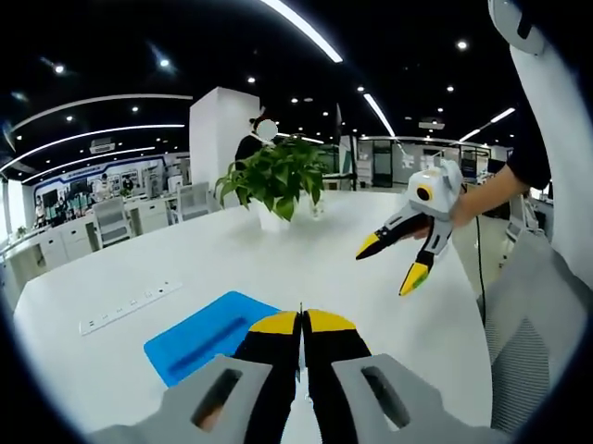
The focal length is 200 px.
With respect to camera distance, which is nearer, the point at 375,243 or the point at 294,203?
the point at 375,243

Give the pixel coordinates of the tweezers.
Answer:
[301,353]

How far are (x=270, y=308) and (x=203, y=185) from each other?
2592 millimetres

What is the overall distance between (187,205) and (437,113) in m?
6.02

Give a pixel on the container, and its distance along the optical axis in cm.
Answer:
(208, 336), 22.2 cm

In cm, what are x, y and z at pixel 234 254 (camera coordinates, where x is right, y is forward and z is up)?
(-18.3, 52.0, -9.0)

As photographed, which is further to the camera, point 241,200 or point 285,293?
point 241,200

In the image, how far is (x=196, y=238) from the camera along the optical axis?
2.177 ft

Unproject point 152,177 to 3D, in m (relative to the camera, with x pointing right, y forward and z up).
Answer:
(-2.441, 2.483, 0.752)

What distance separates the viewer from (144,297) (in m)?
0.29

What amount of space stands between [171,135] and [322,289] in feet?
20.63

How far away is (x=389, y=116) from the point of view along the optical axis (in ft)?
14.63

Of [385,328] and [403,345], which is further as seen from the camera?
[385,328]

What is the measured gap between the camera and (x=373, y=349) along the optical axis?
20.5 centimetres

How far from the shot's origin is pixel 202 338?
213 mm

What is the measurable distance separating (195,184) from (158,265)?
7.229 feet

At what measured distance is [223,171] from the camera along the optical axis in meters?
3.01

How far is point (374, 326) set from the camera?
0.25 meters

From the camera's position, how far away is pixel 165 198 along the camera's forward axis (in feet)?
7.00
